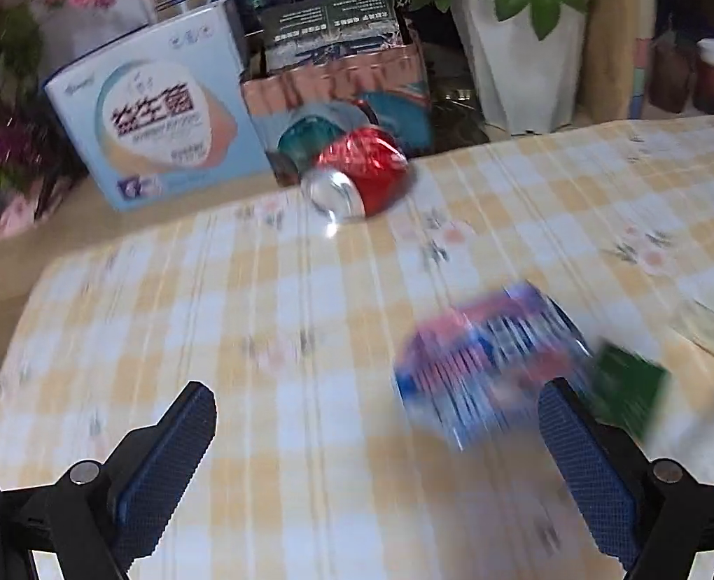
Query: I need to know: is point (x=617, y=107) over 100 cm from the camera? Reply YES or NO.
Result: NO
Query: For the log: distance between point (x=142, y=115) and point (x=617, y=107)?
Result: Estimated: 59.8 cm.
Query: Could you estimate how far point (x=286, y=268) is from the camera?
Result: Roughly 37.3 cm from the viewpoint.
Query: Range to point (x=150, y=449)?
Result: Its depth is about 7.9 cm.
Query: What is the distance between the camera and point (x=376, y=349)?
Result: Somewhere near 29.8 cm.
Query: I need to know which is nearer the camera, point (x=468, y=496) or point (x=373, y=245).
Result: Looks like point (x=468, y=496).
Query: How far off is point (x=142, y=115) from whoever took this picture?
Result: 47.1 cm from the camera.
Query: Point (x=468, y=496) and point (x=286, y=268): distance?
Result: Roughly 24.1 cm in a straight line.
